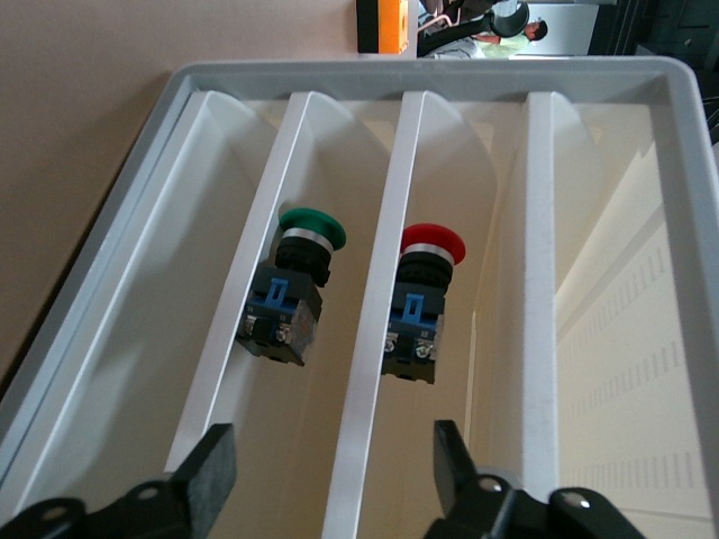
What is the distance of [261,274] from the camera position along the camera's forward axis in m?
0.210

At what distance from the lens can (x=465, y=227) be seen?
0.963 ft

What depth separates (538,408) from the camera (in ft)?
0.514

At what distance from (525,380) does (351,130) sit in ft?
0.567

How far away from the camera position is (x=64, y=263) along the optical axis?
0.689 feet

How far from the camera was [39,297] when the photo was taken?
199 millimetres

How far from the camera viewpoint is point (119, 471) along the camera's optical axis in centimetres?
21.0

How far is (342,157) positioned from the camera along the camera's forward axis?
0.269 meters

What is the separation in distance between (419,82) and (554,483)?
0.204 meters

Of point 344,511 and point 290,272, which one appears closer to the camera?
point 344,511

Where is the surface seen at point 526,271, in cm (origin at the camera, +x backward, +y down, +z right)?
(-18.5, -0.1, 6.9)

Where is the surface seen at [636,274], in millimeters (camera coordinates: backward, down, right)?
(-242, 0, 153)

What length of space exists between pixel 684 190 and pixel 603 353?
0.130 meters

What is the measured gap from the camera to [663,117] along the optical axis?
0.705ft

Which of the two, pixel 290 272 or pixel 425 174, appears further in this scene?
pixel 425 174

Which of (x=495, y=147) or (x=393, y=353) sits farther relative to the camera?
(x=495, y=147)

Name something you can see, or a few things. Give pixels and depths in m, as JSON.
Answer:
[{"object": "green-capped button", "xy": [303, 282], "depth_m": 0.209}, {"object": "red-capped button", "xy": [428, 293], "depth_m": 0.212}]
